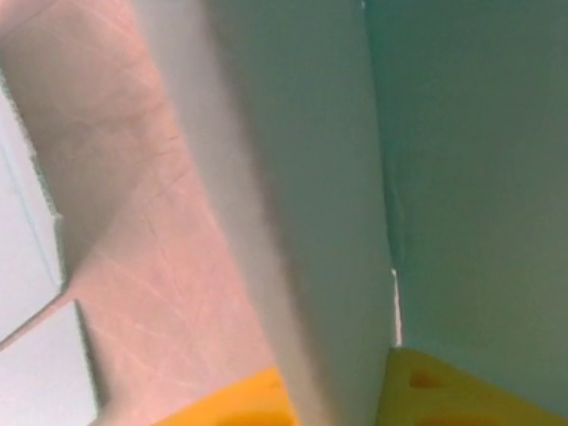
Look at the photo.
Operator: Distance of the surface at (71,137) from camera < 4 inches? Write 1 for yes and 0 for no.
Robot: 0
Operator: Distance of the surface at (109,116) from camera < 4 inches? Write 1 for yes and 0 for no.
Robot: 0
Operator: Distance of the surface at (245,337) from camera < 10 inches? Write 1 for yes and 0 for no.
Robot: 1
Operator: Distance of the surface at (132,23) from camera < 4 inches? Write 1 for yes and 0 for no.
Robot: 0
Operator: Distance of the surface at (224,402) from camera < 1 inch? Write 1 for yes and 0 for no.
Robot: 0
